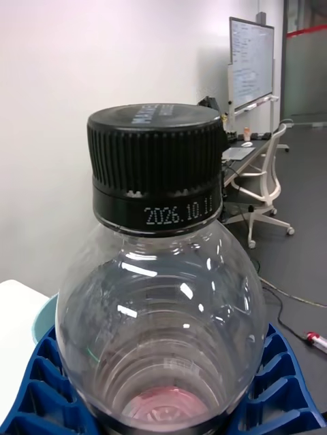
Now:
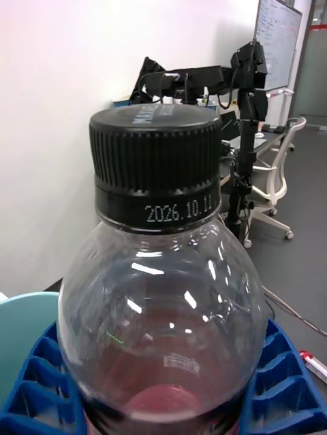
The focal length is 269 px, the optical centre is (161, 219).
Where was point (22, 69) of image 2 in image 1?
[37, 123]
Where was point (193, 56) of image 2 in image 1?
[178, 83]
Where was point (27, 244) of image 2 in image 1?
[55, 268]
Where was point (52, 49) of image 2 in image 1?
[59, 103]
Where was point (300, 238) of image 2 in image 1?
[301, 234]
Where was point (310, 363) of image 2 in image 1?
[317, 342]
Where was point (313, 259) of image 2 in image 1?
[314, 250]
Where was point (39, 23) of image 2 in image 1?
[47, 85]
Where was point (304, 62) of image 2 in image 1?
[286, 67]
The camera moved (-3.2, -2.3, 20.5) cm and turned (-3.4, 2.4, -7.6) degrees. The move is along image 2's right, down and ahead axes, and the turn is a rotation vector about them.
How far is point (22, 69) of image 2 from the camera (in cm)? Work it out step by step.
Match in image 1: (37, 123)
Lens distortion: too large to triangulate
Estimated depth ≈ 122.6 cm
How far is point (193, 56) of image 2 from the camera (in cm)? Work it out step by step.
Match in image 1: (178, 83)
Lens distortion: too large to triangulate
Estimated depth ≈ 227.4 cm
